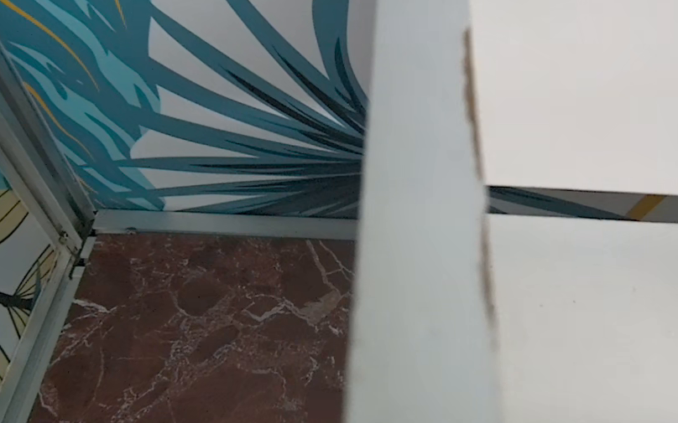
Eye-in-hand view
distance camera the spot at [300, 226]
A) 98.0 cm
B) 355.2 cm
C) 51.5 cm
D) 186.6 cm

C) 51.5 cm

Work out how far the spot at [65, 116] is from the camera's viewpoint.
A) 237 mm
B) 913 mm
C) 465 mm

C) 465 mm

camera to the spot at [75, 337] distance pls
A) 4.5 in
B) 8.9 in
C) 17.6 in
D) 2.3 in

C) 17.6 in

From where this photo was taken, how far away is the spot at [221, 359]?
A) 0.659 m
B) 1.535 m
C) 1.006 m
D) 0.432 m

D) 0.432 m

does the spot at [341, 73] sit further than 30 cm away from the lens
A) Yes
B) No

A) Yes

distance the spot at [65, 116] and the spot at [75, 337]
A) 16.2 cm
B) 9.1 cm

A) 16.2 cm

